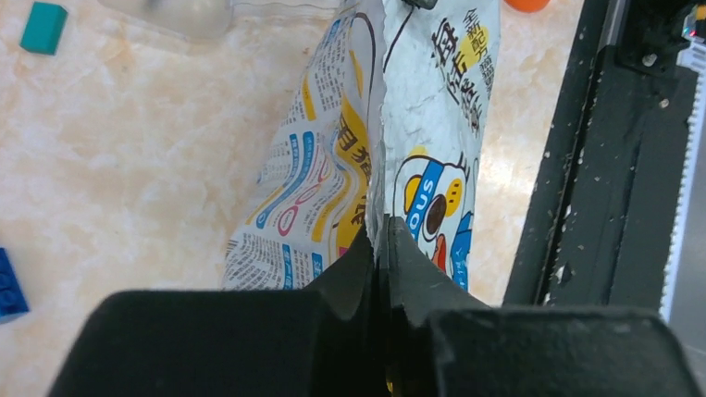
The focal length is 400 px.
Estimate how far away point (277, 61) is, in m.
0.42
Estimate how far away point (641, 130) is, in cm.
44.2
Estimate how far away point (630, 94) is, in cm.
45.0
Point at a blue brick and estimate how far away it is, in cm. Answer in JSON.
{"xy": [6, 303], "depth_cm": 33.0}
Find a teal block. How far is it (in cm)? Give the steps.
Location: (42, 35)
Opposite edges: (36, 51), (52, 4)
Size in pixels = sqrt((52 - 36)**2 + (51 - 4)**2) = 50 px
Physical size ~ 5.1 cm
Depth = focal length * physical size / size in pixels = 400 * 5.1 / 50 = 40.8 cm
